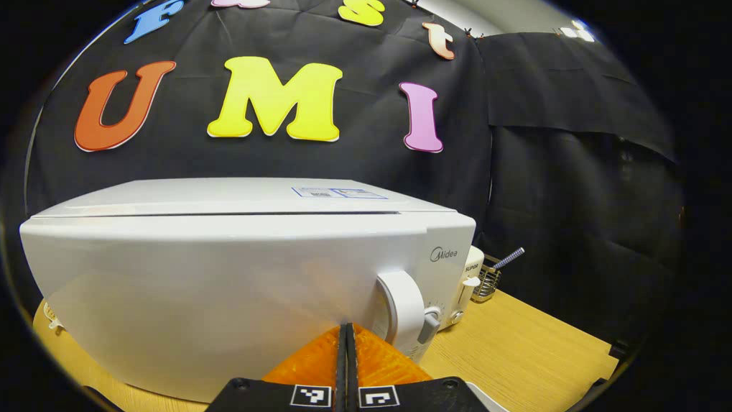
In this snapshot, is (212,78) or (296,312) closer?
(296,312)

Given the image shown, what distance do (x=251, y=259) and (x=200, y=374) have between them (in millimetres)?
121

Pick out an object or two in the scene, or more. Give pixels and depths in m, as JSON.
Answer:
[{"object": "white microwave", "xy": [239, 287], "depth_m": 0.094}, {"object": "curved white handle", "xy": [400, 311], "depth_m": 0.113}]

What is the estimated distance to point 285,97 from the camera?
51.6 cm

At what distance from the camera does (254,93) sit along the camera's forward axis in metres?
0.472

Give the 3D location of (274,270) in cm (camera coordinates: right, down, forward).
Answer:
(-4.4, 3.5, 10.1)

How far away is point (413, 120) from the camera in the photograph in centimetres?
70.0

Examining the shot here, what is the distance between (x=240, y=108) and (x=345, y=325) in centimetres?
57.5

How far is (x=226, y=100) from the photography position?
435 millimetres

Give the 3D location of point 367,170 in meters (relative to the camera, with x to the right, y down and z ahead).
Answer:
(0.005, -0.117, 0.650)

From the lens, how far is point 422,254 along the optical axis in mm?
146

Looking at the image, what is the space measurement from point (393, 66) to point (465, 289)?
2.548ft

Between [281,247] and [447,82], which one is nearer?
[281,247]

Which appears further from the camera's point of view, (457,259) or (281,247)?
(457,259)

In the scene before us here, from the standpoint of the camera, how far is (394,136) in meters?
0.679

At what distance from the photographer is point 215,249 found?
8.7cm

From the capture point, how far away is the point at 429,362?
9.78 inches
